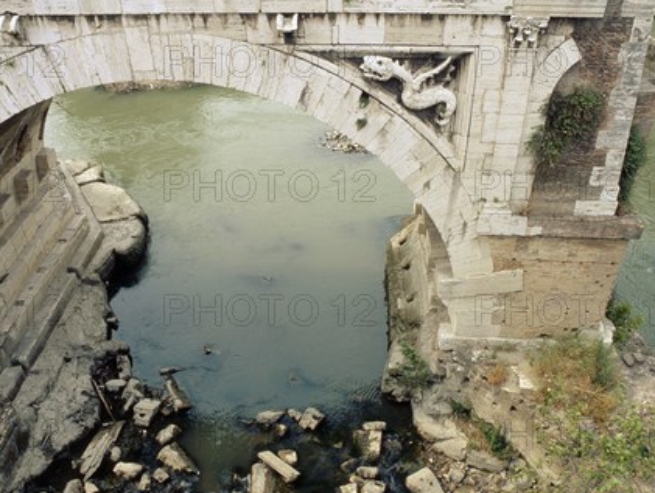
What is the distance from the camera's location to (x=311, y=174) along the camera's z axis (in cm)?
1945

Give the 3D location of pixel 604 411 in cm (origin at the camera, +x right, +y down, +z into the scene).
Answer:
(371, 221, 875)

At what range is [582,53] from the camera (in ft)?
26.2

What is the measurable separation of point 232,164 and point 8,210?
29.3 ft

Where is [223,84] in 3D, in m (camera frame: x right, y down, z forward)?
(-1.35, -2.08, 8.48)

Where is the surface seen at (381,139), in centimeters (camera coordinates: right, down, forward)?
(71, -140, 862)

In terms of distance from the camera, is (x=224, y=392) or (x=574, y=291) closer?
(x=574, y=291)

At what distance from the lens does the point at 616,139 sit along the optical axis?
8518mm

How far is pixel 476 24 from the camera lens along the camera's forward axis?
7829 millimetres

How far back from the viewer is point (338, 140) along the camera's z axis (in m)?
21.5

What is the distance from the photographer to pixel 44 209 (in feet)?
43.2

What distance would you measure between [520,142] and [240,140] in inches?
570

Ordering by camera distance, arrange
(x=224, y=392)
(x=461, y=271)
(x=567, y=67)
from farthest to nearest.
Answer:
(x=224, y=392) → (x=461, y=271) → (x=567, y=67)

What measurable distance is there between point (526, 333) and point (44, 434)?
7.64 meters

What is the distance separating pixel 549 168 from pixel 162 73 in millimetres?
5205

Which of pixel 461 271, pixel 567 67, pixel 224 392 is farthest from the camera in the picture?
pixel 224 392

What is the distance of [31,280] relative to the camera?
476 inches

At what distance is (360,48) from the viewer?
8.09 meters

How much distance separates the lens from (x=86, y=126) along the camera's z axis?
74.3 feet

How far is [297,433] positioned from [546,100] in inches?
248

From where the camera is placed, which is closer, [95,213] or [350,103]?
[350,103]

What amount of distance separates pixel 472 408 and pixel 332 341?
139 inches

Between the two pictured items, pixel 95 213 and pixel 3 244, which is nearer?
pixel 3 244
